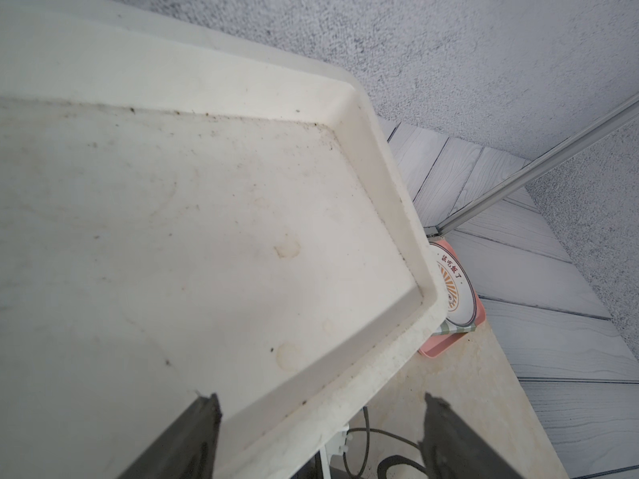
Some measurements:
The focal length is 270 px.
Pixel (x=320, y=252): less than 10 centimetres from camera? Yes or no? no
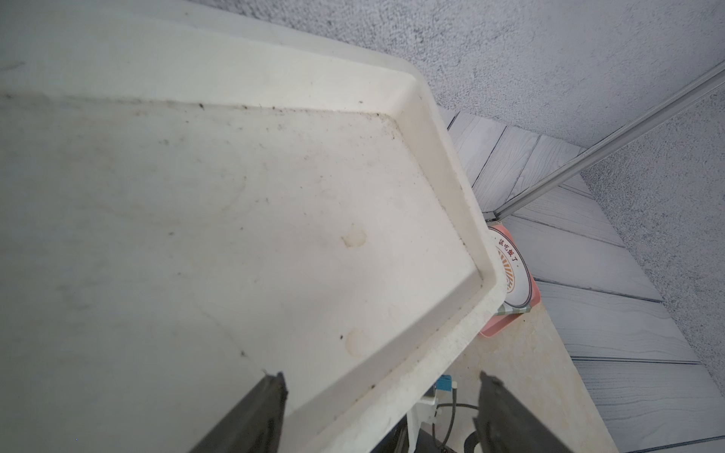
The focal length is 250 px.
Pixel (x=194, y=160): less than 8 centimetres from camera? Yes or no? no
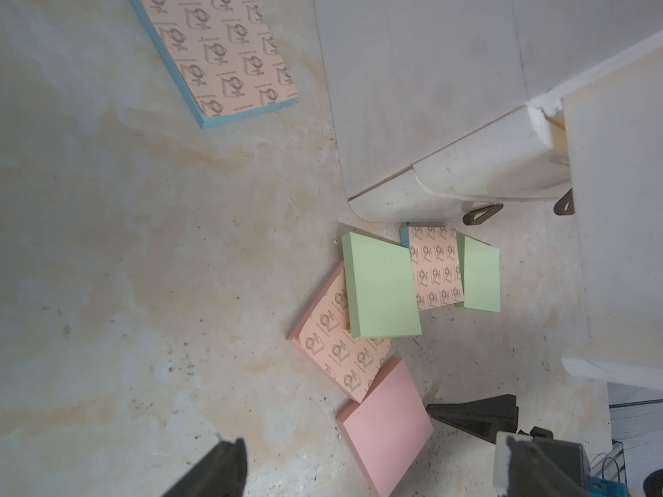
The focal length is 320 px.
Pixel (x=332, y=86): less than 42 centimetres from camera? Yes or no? yes
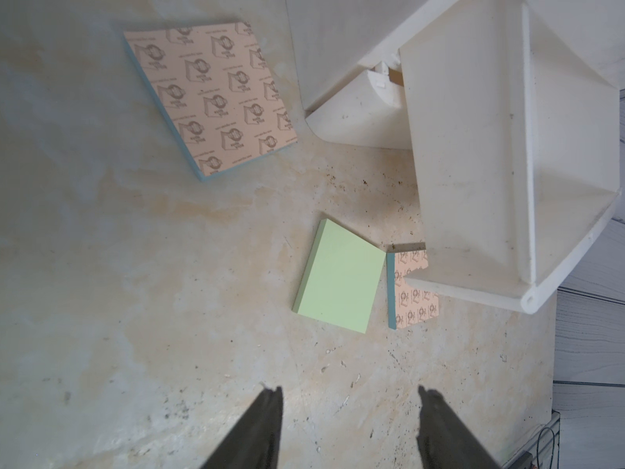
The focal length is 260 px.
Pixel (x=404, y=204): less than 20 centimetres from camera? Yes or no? no
